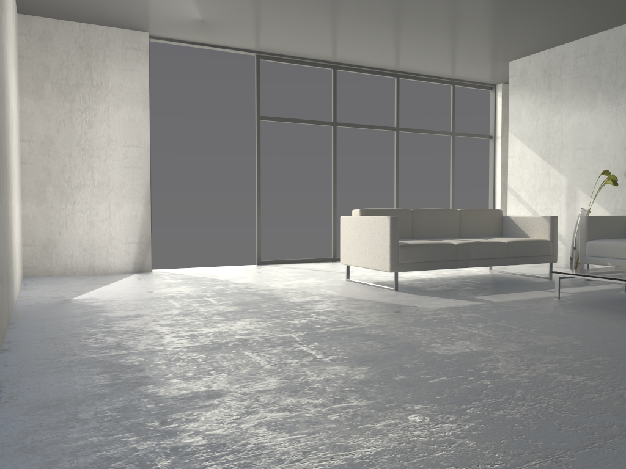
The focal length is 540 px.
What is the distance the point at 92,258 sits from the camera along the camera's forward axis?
5464 millimetres

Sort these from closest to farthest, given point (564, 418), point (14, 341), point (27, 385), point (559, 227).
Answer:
point (564, 418) < point (27, 385) < point (14, 341) < point (559, 227)

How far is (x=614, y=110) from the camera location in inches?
218

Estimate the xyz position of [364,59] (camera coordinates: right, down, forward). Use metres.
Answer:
(0.62, -2.14, 6.63)

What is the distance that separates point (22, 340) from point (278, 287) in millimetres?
2164

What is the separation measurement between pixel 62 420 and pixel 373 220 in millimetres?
3151

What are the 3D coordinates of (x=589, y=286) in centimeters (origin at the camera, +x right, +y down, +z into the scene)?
(230, 44, 452)

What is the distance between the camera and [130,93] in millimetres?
5576

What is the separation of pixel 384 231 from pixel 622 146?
2941 mm

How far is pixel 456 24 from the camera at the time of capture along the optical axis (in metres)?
5.40

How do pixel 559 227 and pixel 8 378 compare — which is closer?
pixel 8 378

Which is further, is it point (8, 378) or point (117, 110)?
point (117, 110)

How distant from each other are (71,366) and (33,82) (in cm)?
398

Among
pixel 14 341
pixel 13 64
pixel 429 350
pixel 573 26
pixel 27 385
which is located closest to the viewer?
pixel 27 385

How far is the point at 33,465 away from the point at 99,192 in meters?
4.52

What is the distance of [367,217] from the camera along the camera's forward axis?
4502 millimetres

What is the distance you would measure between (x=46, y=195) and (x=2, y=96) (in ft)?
8.46

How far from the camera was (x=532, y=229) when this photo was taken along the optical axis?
520 centimetres

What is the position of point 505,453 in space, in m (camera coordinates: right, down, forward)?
(0.49, 0.56, 1.38)

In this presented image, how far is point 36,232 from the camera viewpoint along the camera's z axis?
5.23 metres

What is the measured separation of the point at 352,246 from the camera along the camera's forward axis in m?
4.73

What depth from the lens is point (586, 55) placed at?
580 centimetres

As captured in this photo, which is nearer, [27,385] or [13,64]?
[27,385]
